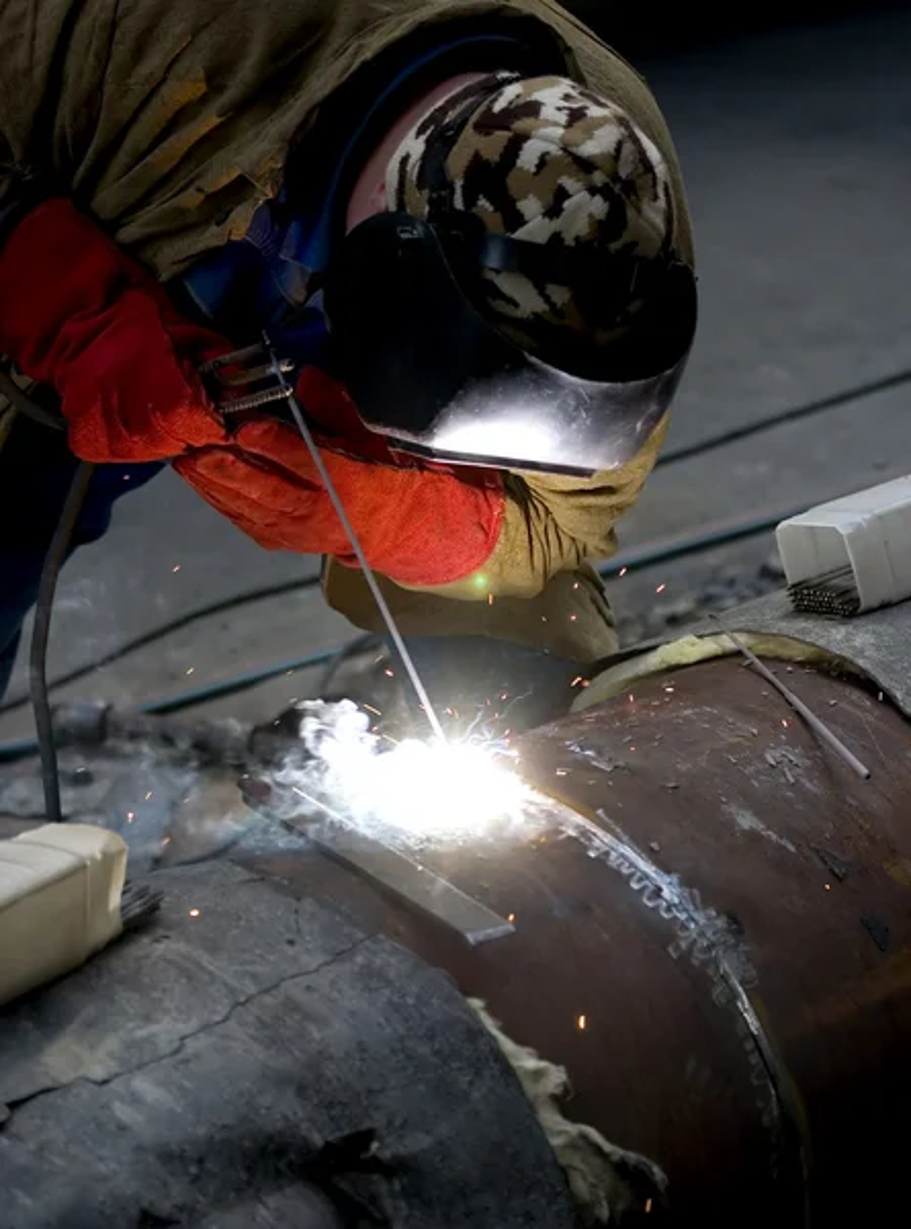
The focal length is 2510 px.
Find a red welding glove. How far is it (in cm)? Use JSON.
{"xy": [371, 496], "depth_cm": 192.7}
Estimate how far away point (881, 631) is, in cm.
180.7
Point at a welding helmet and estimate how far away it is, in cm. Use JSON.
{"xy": [494, 353], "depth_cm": 167.6}
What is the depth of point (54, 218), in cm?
182.6
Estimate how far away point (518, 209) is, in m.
1.663
